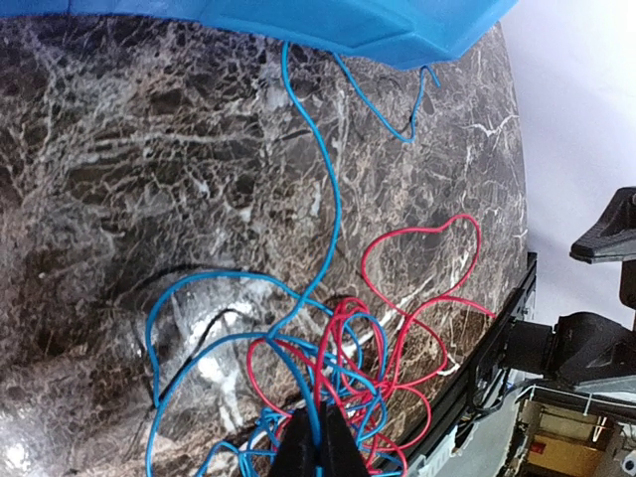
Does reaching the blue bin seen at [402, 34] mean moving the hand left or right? right
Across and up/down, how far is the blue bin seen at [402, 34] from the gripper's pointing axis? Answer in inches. right 1.3 inches / up 4.5 inches
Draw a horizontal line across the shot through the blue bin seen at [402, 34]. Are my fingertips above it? no
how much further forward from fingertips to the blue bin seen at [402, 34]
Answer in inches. ~2.9 inches
